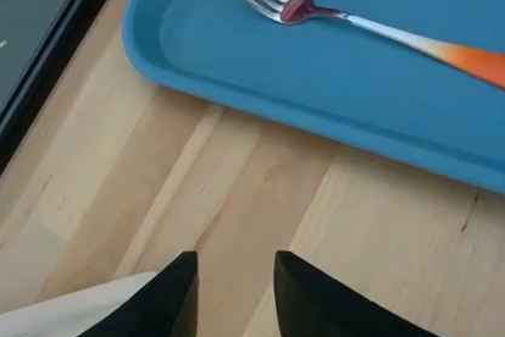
**What is the depth gap between the gripper fingertips and the tray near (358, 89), along the approach direction only? [mm] Just the number.**
153

**Sideways distance, fingertips to the tray? [mm]**
87 right

